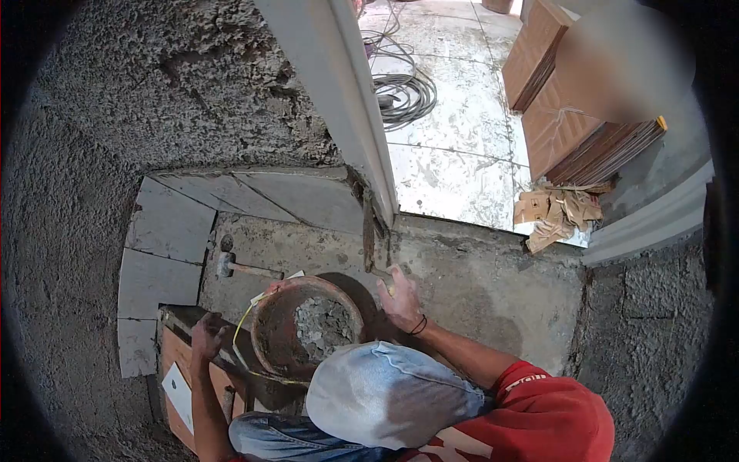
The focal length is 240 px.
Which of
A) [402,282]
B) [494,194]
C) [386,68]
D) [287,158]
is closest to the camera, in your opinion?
[287,158]

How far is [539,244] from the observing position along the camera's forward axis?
19.71 inches

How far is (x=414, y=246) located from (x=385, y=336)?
284 millimetres

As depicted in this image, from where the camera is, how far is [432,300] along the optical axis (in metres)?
0.651

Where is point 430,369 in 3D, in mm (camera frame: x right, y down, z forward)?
(93, 178, 276)

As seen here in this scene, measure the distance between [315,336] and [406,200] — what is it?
0.467 meters

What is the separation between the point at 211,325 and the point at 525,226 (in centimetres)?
84.0

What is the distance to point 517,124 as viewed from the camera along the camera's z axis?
0.596m

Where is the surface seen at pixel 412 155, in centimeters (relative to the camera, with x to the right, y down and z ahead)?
(14.5, -23.3, 63.3)

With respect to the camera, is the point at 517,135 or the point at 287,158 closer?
the point at 287,158

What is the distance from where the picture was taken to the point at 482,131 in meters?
0.607

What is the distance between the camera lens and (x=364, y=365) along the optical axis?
8.94 inches

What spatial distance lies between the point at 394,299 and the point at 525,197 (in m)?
0.455

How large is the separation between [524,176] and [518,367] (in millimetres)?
518

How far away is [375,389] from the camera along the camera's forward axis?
208 mm

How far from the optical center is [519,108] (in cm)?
56.9

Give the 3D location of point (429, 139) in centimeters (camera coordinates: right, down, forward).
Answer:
(19.9, -29.0, 63.6)

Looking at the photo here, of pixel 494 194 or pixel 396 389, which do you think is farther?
pixel 494 194

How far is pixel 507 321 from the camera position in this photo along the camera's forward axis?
1.909ft

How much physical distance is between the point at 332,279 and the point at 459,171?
0.511 metres

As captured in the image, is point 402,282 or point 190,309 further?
point 190,309

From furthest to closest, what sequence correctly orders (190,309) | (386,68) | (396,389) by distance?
(190,309) > (386,68) > (396,389)

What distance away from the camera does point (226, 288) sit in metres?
0.850
